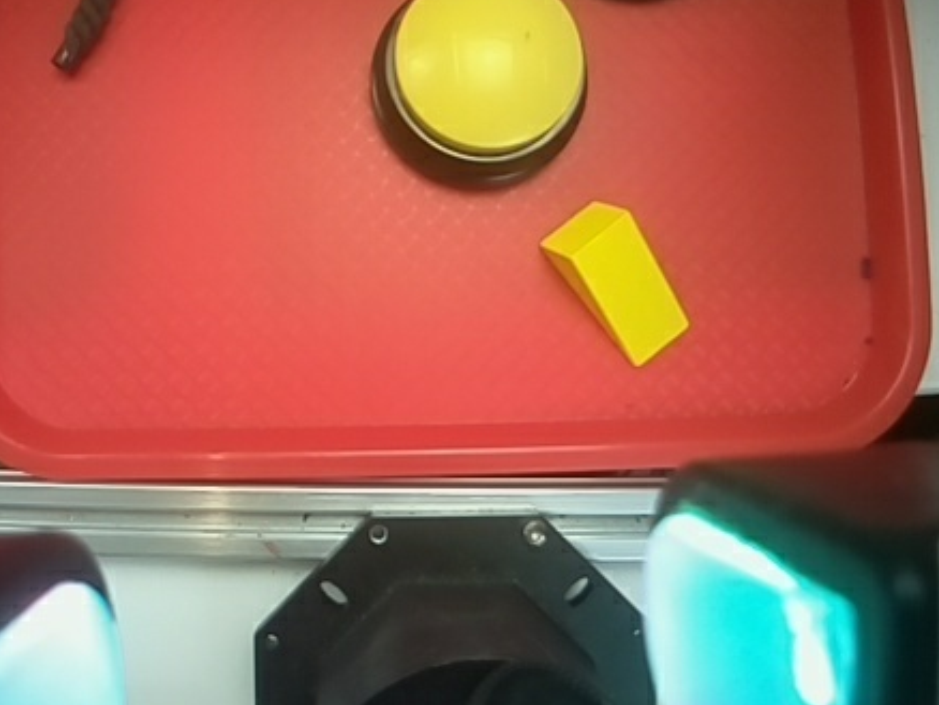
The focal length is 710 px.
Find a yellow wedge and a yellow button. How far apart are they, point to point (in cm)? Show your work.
Yellow wedge: pixel (618, 283), depth: about 27.8 cm
Yellow button: pixel (487, 67), depth: about 25.9 cm
Gap across the image: about 9.6 cm
Depth gap = 27.8 - 25.9 = 1.9 cm
Total distance = sqrt(gap across the image^2 + depth gap^2) = sqrt(9.6^2 + 1.9^2) = 9.8 cm
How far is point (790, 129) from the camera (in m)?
0.293
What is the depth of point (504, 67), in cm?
25.9
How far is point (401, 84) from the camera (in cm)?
26.2
